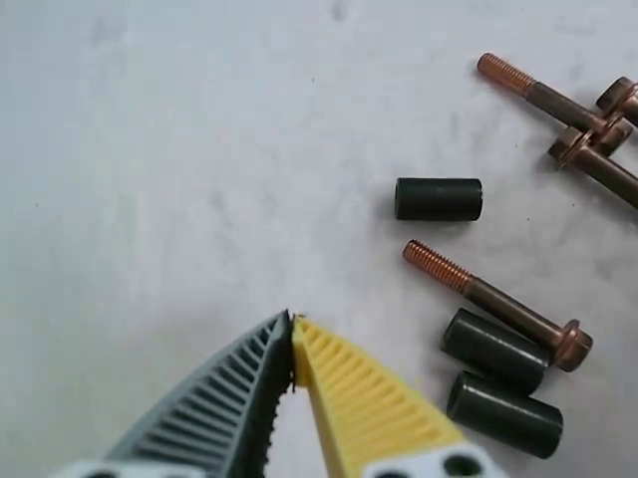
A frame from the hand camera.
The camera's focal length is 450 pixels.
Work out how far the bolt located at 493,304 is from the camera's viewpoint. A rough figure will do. Approximately 17 centimeters
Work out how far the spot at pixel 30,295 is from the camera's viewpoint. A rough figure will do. Approximately 20 centimeters
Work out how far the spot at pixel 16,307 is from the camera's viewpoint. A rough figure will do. Approximately 19 centimeters
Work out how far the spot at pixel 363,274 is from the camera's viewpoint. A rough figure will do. Approximately 19 centimeters
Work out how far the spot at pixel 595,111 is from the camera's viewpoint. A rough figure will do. Approximately 21 centimeters
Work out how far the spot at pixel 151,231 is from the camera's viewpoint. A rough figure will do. Approximately 20 centimeters
